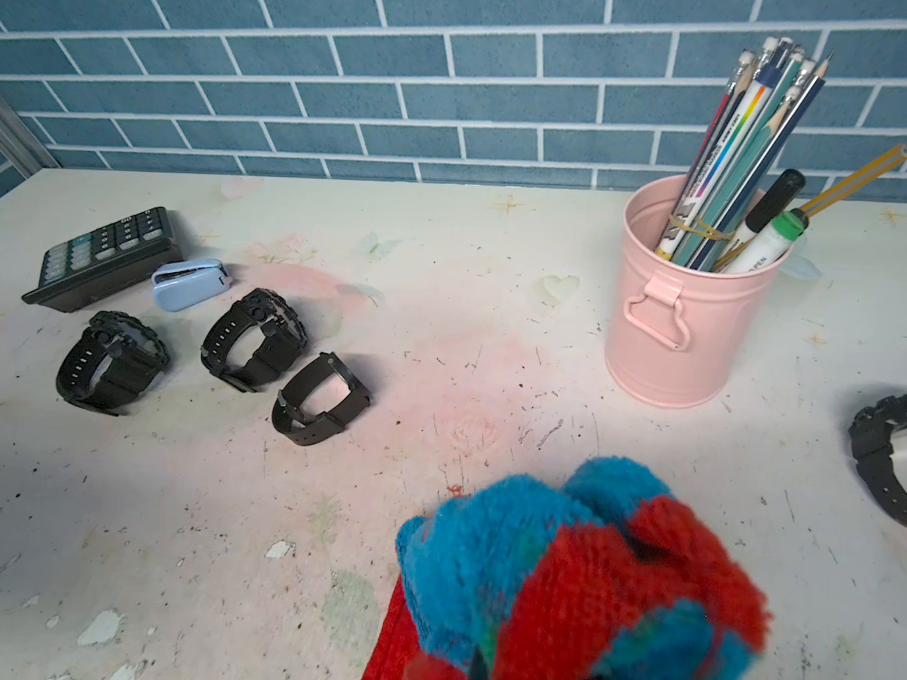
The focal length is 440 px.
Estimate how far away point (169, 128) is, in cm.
56.9
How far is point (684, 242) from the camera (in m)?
0.284
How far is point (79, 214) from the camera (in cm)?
53.0
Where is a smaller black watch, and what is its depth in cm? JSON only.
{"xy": [115, 338], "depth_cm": 33.9}
